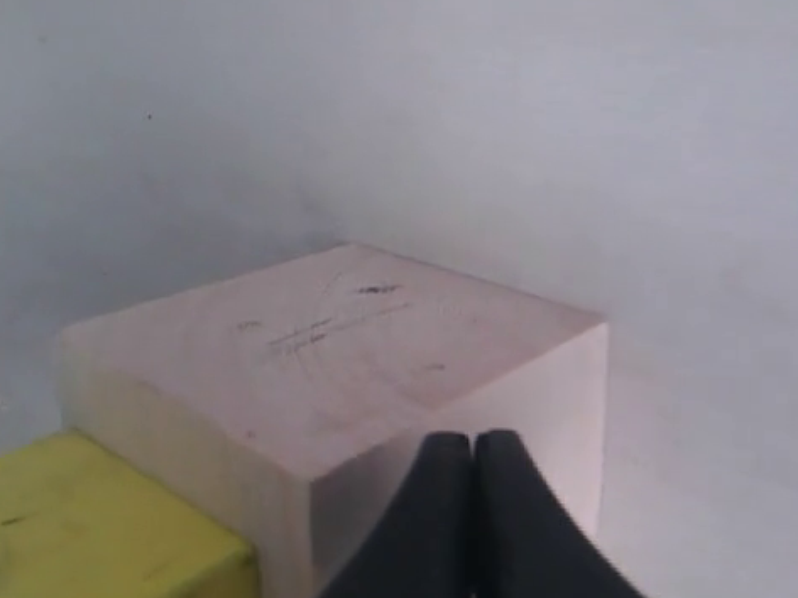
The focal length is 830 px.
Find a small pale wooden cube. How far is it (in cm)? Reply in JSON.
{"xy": [279, 392], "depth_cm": 13.9}
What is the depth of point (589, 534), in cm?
18.4
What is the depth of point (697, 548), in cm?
17.0
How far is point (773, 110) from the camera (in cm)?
14.0
